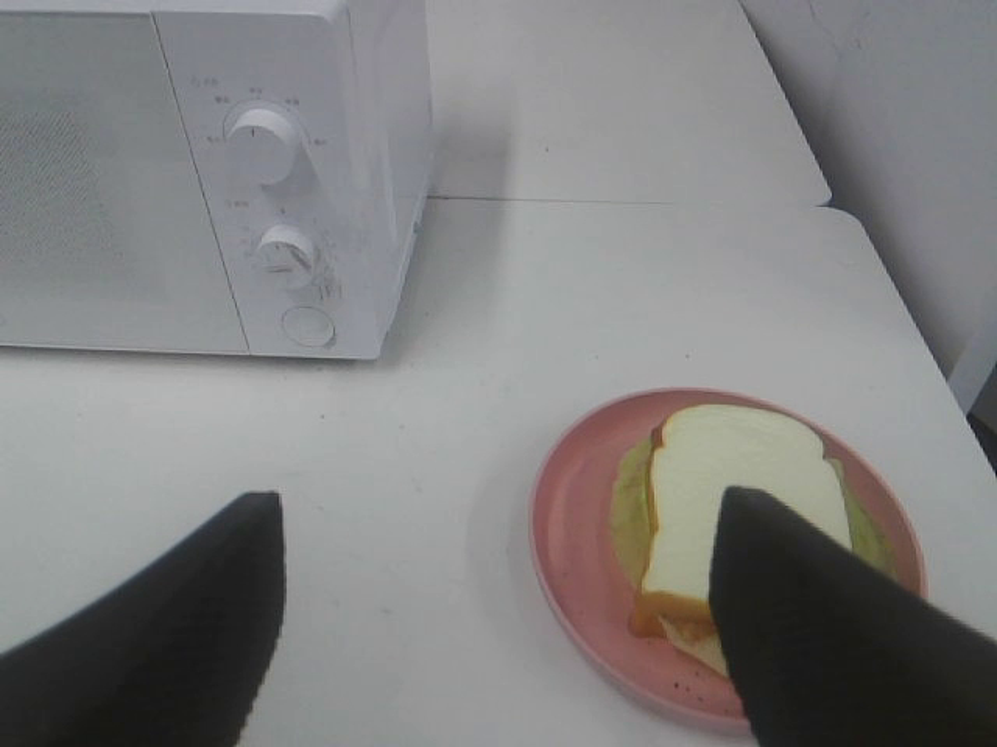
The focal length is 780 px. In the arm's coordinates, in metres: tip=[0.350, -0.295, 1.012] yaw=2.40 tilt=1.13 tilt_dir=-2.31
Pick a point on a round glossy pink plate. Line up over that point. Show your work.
Round glossy pink plate: at (569, 531)
Spot straight below the gripper: below the image
Gap right in the image ≈ 0.047 m
Gap up in the image ≈ 0.171 m
Image right, in the arm's axes = (cos(yaw), sin(yaw)) = (cos(2.40), sin(2.40)) = (-0.737, 0.675)
Image up, in the arm's axes = (-sin(yaw), cos(yaw)) = (-0.675, -0.737)
Move = gap right × image right + gap up × image up = 0.047 × (-0.737, 0.675) + 0.171 × (-0.675, -0.737) = (-0.150, -0.094) m
Target = tip + move = (0.350, -0.295) + (-0.150, -0.094) = (0.200, -0.389) m
Length of the move = √((-0.150)² + (-0.094)²) = 0.177 m
Lined up before the move (within 0.02 m)? 0.177 ≥ 0.02, so no
